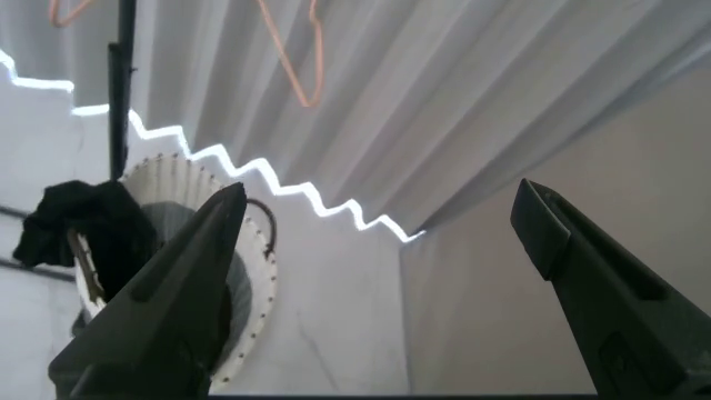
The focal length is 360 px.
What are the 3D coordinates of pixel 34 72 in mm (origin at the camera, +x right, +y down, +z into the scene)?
(-1086, -437, 1220)

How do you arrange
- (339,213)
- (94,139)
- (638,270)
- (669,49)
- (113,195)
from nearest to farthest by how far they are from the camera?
(638,270), (113,195), (669,49), (94,139), (339,213)

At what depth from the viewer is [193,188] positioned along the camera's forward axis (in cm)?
88.6

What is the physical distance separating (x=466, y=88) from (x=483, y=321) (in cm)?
75.6

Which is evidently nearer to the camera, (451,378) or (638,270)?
(638,270)

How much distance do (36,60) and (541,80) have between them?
1.66m

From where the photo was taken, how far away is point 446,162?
138.3 cm

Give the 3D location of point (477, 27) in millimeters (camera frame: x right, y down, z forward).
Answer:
(364, -497, 1022)

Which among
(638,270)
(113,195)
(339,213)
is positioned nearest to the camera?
(638,270)

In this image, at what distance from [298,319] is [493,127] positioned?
0.95 m

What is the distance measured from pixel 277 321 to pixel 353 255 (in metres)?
0.46

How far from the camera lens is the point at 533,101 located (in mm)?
1163

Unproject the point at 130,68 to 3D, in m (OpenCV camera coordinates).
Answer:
(-0.353, -0.211, 0.569)

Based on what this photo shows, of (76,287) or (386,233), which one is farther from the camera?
(386,233)

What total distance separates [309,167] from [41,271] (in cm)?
91.1

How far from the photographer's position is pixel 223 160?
1.45 m

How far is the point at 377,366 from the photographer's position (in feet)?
4.21

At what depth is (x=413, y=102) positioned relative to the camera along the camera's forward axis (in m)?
1.22

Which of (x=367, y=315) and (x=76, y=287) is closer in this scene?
(x=76, y=287)

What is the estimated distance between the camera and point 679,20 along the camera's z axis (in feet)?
3.01

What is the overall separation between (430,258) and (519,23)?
0.89 metres

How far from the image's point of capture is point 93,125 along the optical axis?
126.4 centimetres

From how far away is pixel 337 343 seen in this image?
49.32 inches
